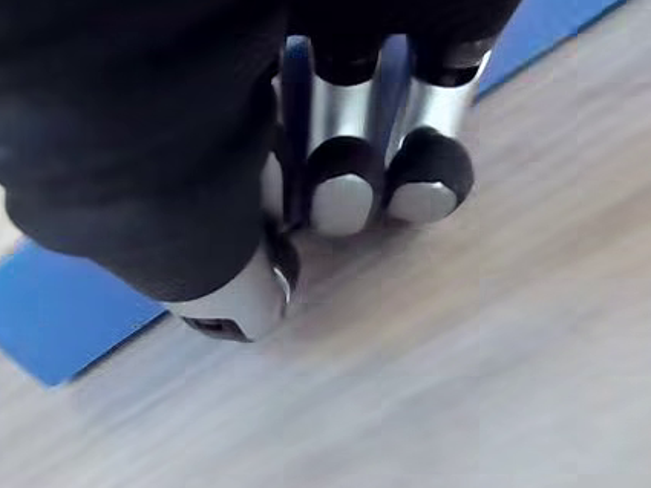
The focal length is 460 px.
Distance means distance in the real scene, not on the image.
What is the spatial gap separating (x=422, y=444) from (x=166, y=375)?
0.08 metres

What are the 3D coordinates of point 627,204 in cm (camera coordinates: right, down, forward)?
(6.0, -0.8, 10.1)

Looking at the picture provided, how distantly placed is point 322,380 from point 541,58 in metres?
0.14

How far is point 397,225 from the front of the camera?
13.5 centimetres

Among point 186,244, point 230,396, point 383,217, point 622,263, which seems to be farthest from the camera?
point 383,217

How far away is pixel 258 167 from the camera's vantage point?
0.07 meters

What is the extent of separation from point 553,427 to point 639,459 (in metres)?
0.01

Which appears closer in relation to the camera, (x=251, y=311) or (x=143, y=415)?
(x=251, y=311)

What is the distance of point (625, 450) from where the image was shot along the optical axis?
0.07m

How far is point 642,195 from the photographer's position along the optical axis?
0.10 metres

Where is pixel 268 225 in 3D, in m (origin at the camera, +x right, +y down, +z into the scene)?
(-0.012, -0.004, 0.100)

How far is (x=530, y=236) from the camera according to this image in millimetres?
107

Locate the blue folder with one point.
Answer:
(62, 323)

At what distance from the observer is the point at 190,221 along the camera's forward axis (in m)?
0.06

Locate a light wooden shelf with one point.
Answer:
(481,422)

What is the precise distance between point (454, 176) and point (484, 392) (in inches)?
1.95

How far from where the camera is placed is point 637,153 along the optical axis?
0.11 meters

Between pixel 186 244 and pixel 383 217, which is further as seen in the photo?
pixel 383 217

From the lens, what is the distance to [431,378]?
9.0 centimetres
